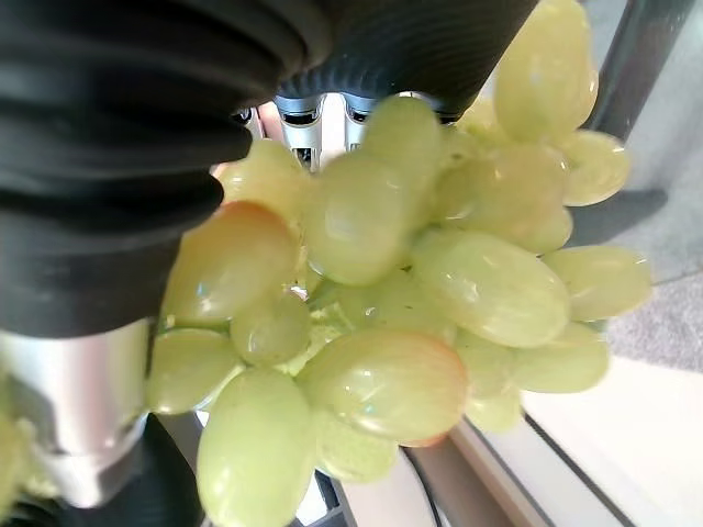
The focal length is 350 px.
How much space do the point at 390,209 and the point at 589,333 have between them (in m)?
0.073

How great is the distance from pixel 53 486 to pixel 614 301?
0.163m

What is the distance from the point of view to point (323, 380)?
0.073 m

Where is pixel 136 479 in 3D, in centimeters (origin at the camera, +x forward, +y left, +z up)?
(12.5, 7.2, -7.1)

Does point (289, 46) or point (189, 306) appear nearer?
point (289, 46)

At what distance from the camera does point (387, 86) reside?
0.249ft

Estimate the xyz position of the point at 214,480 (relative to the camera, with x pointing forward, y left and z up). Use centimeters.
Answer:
(7.0, 2.4, -4.0)

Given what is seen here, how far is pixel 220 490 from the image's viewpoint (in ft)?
0.228

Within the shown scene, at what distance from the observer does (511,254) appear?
7.1 cm

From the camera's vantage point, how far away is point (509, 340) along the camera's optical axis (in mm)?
75

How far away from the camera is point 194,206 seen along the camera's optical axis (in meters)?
0.056

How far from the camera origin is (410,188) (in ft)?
0.243

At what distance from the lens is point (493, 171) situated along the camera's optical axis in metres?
0.081

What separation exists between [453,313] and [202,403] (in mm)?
61

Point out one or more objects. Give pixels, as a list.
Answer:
- grapes (419, 272)

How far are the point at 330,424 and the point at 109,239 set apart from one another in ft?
0.181

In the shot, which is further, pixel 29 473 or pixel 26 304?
pixel 29 473

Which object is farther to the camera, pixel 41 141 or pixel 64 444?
pixel 64 444
